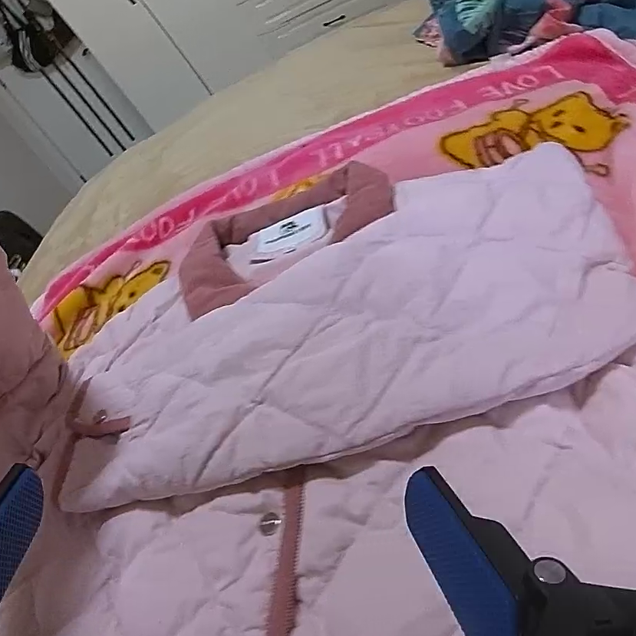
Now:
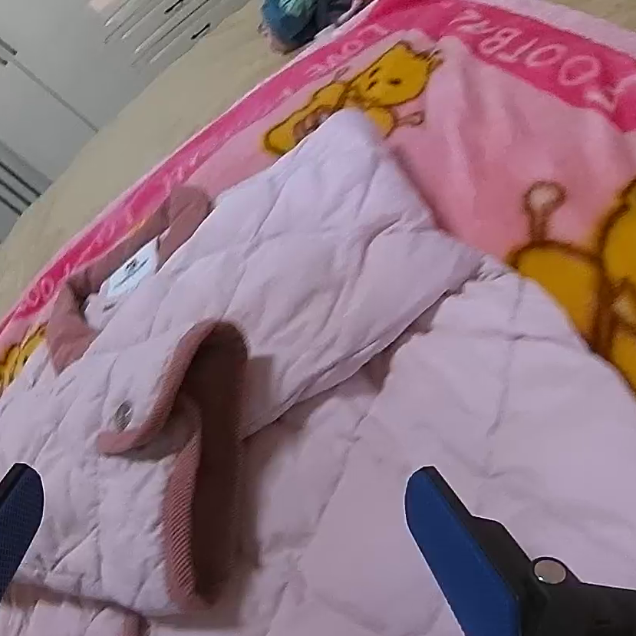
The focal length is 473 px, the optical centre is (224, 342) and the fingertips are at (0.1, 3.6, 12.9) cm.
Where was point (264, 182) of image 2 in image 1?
[480, 186]
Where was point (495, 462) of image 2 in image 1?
out of view
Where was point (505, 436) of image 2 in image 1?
out of view
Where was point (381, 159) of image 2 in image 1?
[595, 200]
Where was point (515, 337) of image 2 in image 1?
out of view
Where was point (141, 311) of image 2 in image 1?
[326, 272]
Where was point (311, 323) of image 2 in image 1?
[538, 330]
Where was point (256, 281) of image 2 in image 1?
[481, 276]
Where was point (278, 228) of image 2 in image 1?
[503, 233]
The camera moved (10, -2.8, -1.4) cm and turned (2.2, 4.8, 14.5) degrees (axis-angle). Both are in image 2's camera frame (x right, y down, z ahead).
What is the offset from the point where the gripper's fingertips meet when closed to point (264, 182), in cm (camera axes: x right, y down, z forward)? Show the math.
Match in image 1: (480, 186)
Lens distortion: too large to triangulate
Depth ≈ 33.7 cm
Right of the camera ≈ 2.9 cm
Down from the camera ≈ -12.0 cm
Offset = (right, down, depth) - fingertips = (2.9, -12.0, 33.7) - (0.1, 3.6, 12.9) = (2.8, -15.6, 20.8) cm
Between the fingers? no
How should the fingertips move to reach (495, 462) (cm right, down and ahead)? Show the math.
Match in image 1: out of view, so can't triangulate
Depth ≈ 15.2 cm
Right of the camera ≈ 10.1 cm
Down from the camera ≈ 4.5 cm
Offset = (right, down, depth) - fingertips = (10.1, 4.5, 15.2) - (0.1, 3.6, 12.9) = (10.0, 0.9, 2.3) cm
Between the fingers? no
